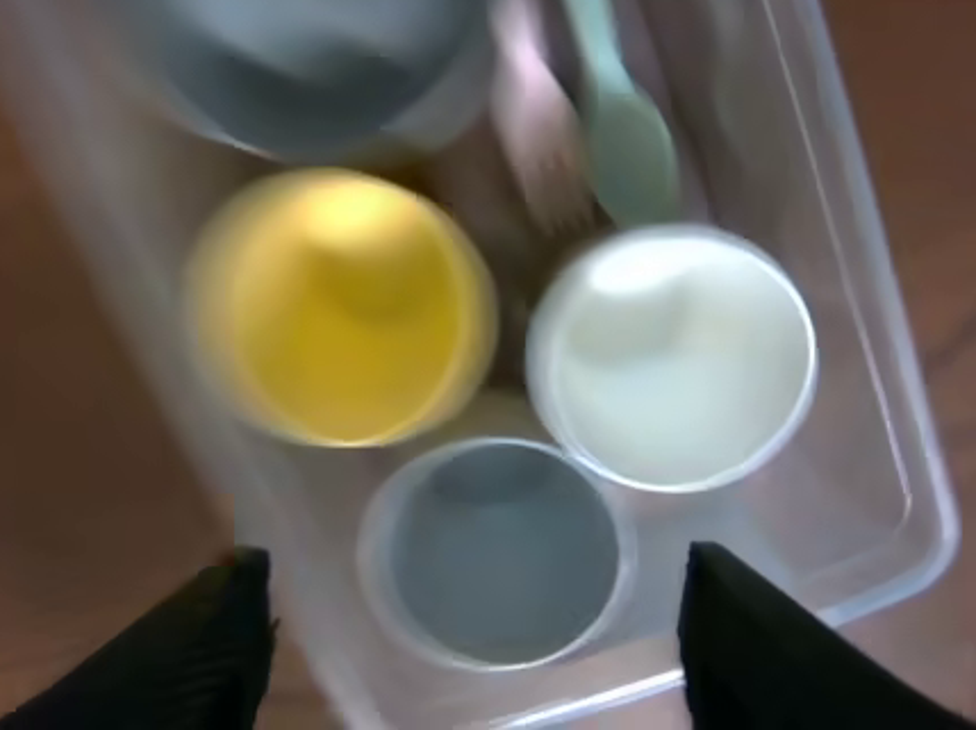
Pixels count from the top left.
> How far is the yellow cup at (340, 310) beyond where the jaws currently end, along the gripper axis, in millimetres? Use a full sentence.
Measured along the approach axis, the fingertips are short of the yellow cup at (340, 310) by 151 millimetres.
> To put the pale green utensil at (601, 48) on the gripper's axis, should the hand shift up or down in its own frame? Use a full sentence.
For pointing at the pale green utensil at (601, 48), the required vertical shift in the gripper frame is up.
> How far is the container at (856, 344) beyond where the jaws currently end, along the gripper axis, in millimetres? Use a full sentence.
Measured along the approach axis, the fingertips are short of the container at (856, 344) by 202 millimetres.
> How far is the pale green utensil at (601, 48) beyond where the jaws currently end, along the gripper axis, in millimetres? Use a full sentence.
Measured along the approach axis, the fingertips are short of the pale green utensil at (601, 48) by 233 millimetres.
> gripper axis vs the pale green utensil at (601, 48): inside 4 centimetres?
Nope.
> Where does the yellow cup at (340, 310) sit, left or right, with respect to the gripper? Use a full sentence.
Compared with the jaws, the yellow cup at (340, 310) is off to the left.
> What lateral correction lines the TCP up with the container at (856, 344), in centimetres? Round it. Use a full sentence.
The TCP must translate sideways to align with the container at (856, 344), by 17 centimetres right.
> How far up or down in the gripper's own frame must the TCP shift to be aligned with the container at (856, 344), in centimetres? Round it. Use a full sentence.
In the end effector's frame, the vertical correction needed to align with the container at (856, 344) is 7 centimetres down.
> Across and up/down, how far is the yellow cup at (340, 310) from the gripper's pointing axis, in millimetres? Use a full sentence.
The alignment correction needed for the yellow cup at (340, 310) in the tool frame is 39 millimetres left and 32 millimetres down.
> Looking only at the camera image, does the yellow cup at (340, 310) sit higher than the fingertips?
Yep.
